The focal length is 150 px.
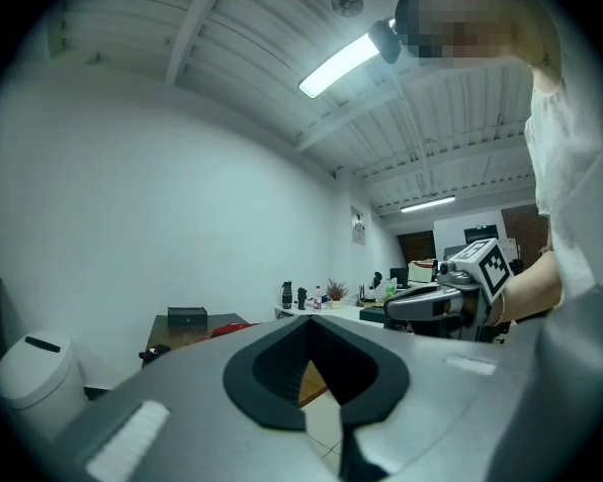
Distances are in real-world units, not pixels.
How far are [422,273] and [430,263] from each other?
155 mm

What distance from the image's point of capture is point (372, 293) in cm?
200.1

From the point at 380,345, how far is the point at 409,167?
10.296 ft

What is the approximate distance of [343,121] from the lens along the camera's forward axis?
145.5cm

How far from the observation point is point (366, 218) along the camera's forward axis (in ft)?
9.075

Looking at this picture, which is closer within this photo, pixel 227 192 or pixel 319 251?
pixel 227 192

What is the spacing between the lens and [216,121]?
1.142 m

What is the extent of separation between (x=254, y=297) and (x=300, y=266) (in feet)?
2.111

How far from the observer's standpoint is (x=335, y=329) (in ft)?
0.277

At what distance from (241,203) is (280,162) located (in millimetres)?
772

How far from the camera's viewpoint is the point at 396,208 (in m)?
3.817

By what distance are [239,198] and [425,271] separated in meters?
2.138

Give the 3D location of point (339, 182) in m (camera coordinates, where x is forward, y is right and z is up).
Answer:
(2.470, 0.644, 1.004)

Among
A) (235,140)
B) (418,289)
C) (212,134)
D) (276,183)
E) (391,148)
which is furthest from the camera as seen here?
(391,148)

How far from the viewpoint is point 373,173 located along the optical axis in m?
2.623

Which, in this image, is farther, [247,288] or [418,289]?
[247,288]

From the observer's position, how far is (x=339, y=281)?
6.778ft

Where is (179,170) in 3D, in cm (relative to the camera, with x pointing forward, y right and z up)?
(92.3, -92.3, 54.1)

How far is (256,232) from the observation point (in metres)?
1.363

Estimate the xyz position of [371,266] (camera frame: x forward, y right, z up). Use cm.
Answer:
(266.5, 130.7, -46.9)

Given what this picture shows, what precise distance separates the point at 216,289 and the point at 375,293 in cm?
200.9

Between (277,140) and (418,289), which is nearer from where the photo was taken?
(418,289)

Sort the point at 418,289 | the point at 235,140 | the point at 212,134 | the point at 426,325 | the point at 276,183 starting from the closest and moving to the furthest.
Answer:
the point at 426,325
the point at 418,289
the point at 212,134
the point at 235,140
the point at 276,183
